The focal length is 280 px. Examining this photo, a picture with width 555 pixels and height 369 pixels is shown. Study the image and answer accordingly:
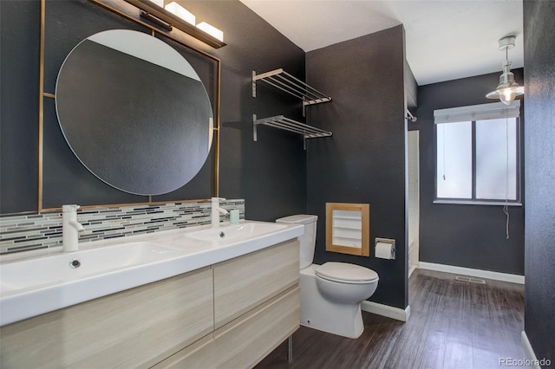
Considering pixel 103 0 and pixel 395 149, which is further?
pixel 395 149

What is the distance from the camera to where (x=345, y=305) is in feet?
6.66

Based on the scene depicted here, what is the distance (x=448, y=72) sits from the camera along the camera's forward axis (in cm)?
328

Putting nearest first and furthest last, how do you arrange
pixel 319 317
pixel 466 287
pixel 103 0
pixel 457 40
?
pixel 103 0 → pixel 319 317 → pixel 457 40 → pixel 466 287

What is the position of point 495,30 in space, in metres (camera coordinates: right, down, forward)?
(1.88, -1.33, 2.38)

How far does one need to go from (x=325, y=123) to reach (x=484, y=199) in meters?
2.35

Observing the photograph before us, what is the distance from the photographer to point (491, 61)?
2.96m

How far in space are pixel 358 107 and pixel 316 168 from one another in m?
0.69

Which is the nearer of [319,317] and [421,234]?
[319,317]

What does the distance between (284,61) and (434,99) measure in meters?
2.32

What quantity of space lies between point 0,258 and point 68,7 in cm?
99

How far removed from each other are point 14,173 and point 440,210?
158 inches

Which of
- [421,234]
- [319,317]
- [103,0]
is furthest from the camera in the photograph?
[421,234]

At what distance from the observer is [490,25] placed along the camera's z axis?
2.30 m

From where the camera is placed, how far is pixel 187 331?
1.00m

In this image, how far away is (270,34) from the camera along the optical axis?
2.30 metres

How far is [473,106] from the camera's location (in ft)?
11.0

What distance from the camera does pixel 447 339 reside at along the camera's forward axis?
6.48 feet

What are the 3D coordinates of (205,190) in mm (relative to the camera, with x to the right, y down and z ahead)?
(-445, 40, 1688)

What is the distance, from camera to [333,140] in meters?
2.68

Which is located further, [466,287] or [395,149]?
[466,287]

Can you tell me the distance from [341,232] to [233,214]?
1.26 m

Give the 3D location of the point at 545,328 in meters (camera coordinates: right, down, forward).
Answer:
(1.40, 0.75, 1.44)
